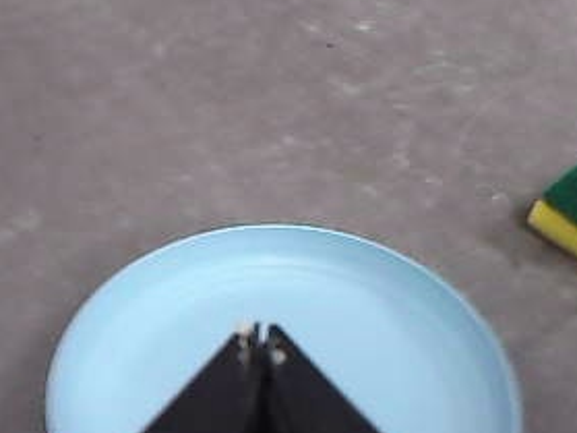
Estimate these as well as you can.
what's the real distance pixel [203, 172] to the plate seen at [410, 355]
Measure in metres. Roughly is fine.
approx. 0.18 metres
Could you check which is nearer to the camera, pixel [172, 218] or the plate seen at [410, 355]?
the plate seen at [410, 355]
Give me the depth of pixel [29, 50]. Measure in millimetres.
approx. 663 millimetres
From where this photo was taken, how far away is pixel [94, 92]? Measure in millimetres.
approx. 628 millimetres
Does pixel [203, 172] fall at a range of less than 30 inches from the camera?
yep
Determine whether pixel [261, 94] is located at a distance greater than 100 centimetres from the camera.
nope
